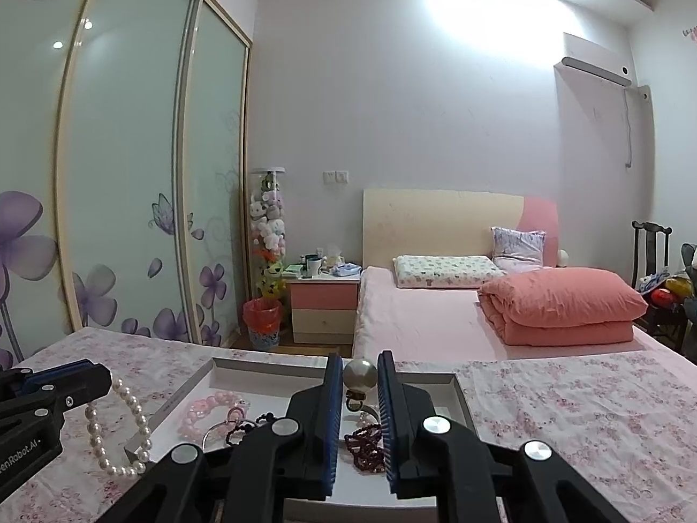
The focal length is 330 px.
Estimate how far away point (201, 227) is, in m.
1.732
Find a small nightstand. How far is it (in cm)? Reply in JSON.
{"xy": [324, 307], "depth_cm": 212.0}
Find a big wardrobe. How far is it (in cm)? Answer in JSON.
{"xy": [120, 173], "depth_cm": 103.0}
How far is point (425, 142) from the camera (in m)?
2.191
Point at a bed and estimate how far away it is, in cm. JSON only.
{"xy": [415, 318], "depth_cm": 149.1}
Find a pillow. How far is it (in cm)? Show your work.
Pixel: (447, 269)
Edge pixels: (393, 271), (507, 273)
Size in the image = sqrt((507 - 393)^2 + (273 - 271)^2) = 114 px
Physical size: about 70.2 cm
Distance = focal length * physical size / size in the image = 330 * 70.2 / 114 = 203.2 cm
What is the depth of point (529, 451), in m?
0.061
